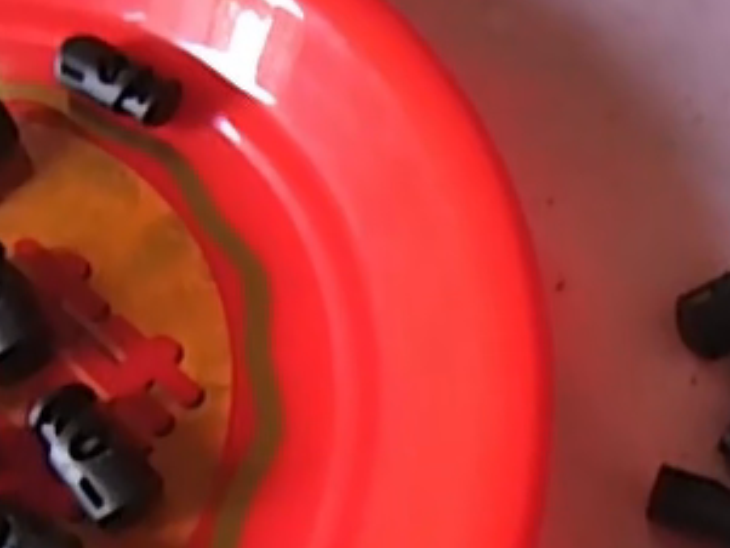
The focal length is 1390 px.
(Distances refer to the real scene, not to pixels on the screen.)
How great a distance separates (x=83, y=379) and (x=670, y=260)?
0.12 meters

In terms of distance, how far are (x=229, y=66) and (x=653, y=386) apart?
11.5 centimetres

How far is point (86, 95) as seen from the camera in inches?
11.99

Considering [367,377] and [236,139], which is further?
[236,139]

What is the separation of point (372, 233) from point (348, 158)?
0.02 meters

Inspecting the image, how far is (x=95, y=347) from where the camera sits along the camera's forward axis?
0.907ft

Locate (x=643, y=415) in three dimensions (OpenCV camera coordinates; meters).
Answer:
(0.055, 0.028, 0.272)

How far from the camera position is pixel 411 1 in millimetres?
329

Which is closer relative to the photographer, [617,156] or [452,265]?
[452,265]

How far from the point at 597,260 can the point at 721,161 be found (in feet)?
0.13

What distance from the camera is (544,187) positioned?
30.0 centimetres

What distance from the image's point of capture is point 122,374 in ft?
0.90

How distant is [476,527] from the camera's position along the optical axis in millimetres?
233

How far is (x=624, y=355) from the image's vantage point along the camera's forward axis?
0.28m

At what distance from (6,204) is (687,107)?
0.495 ft

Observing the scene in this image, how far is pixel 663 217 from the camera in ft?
0.97

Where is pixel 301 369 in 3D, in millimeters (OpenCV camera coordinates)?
(-12, 19, 276)

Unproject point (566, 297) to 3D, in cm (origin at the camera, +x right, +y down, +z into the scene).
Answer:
(4.1, 0.5, 28.6)

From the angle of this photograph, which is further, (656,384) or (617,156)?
(617,156)

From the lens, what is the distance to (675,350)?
0.917ft

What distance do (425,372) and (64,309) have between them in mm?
75
